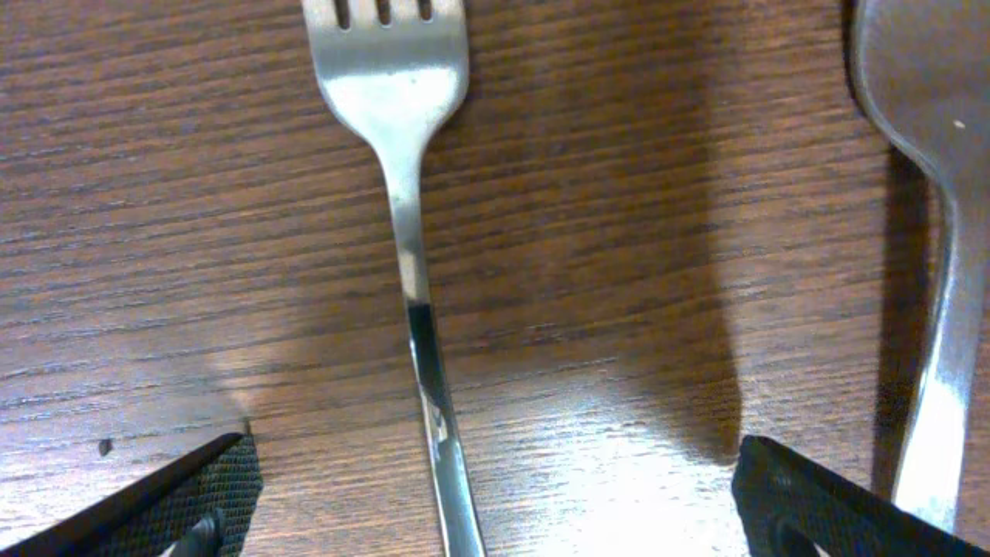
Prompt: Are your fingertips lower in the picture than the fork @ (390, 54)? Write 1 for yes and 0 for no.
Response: 1.

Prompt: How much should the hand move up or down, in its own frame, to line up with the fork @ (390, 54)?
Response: 7.0 cm up.

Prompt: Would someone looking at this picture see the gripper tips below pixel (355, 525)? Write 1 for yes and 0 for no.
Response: 0.

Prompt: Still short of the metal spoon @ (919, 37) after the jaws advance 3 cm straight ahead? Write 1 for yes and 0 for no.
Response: 0

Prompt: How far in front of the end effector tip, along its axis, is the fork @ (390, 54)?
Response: Approximately 1.5 cm.

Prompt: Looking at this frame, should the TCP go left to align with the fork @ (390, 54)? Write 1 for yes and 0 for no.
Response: 1

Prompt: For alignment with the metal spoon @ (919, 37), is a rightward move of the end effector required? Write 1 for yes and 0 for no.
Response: 1

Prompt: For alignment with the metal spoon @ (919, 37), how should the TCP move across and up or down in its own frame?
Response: 7.0 cm right, 7.3 cm up.

